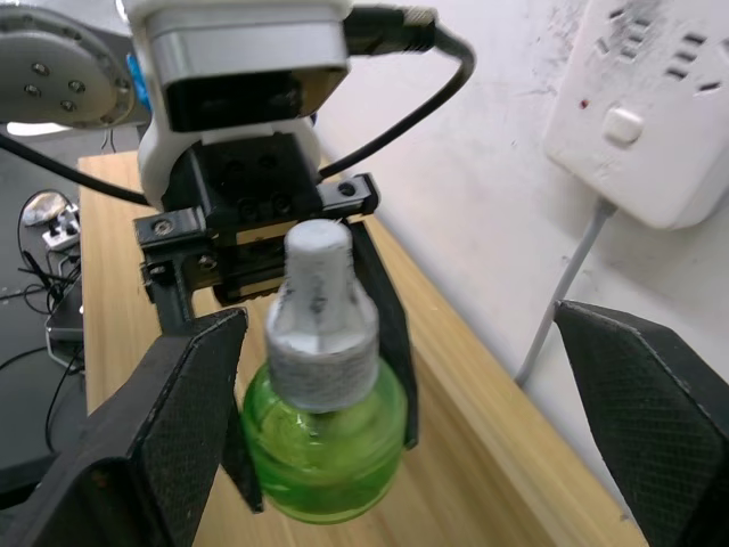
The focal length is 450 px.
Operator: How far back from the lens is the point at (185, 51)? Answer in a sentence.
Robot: The range from the camera to the point at (185, 51) is 8.8cm.
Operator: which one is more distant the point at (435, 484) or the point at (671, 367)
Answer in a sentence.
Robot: Ranking the point at (435, 484) and the point at (671, 367) by depth, the farther comes out as the point at (435, 484).
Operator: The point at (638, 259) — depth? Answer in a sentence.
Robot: The camera is separated from the point at (638, 259) by 25.5cm.
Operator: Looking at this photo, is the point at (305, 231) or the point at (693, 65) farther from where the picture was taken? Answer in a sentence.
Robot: Between the point at (305, 231) and the point at (693, 65), the object deeper in the scene is the point at (693, 65).
